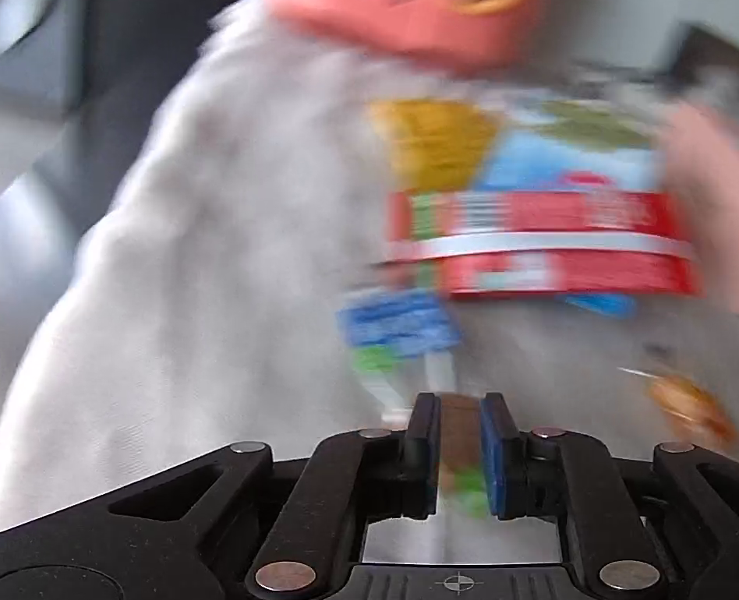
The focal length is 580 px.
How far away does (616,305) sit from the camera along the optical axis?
26.4cm

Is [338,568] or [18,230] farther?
[18,230]

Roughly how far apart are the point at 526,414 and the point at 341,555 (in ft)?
0.54

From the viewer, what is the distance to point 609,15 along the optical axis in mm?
1352

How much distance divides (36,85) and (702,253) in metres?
1.39

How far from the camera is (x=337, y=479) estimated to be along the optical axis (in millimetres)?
89

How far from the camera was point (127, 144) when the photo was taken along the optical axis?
1229 mm

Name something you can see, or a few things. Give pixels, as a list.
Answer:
- clear snack packet (458, 457)

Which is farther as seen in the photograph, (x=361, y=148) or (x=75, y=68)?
(x=75, y=68)

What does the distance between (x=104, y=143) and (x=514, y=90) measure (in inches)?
41.83

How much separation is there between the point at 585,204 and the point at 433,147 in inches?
3.74

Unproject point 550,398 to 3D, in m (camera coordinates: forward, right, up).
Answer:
(0.228, 0.073, -0.041)

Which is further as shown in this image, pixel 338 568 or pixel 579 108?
pixel 579 108

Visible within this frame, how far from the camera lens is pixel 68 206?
1.06 metres

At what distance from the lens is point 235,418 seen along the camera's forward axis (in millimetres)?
188

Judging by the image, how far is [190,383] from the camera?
0.632 ft

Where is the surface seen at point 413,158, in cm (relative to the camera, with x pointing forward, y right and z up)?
(31.6, 2.3, 7.8)

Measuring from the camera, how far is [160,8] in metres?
1.05
